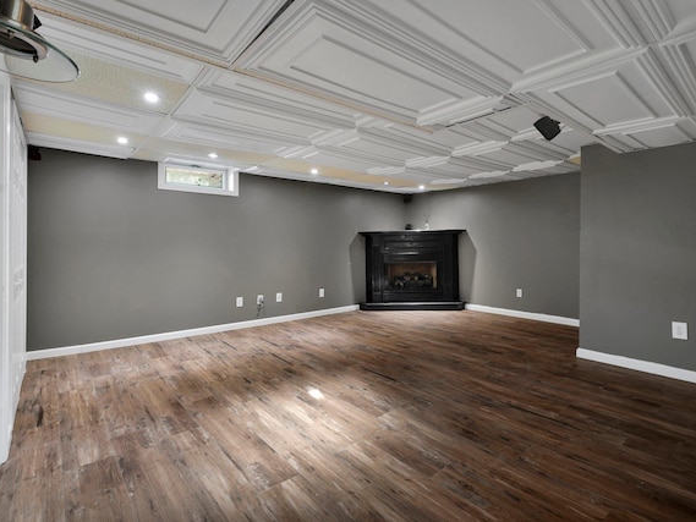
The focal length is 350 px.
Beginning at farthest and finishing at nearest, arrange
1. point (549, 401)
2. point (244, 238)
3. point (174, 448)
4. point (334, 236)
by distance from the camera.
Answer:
point (334, 236) > point (244, 238) > point (549, 401) > point (174, 448)

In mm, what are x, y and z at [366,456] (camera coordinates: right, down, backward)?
(108, 1143, -2050)

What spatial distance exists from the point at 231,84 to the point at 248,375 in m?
2.45

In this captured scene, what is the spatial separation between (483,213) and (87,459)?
6164mm

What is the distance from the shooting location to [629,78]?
6.71 feet

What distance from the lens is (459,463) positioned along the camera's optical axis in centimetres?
195

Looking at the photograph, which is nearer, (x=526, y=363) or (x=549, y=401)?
(x=549, y=401)

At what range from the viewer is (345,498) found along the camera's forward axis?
1716 millimetres

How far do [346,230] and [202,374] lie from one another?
378 centimetres

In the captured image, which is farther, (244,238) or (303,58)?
(244,238)

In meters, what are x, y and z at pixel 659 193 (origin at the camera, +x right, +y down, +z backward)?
(2.95, -0.63, -3.27)

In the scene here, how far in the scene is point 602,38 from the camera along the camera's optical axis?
1667 mm

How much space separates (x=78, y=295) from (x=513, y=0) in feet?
15.5

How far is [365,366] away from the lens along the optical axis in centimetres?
357

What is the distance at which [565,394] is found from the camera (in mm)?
2830

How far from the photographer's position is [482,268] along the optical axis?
636 cm

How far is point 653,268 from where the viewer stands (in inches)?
130

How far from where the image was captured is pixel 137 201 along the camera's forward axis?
4.36 meters

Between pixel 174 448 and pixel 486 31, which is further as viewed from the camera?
pixel 174 448

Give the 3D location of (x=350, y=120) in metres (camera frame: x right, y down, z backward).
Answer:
(0.02, -1.16, -2.90)

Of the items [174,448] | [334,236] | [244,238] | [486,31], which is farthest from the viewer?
[334,236]

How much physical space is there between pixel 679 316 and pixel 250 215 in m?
5.09

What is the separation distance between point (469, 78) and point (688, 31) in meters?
0.97
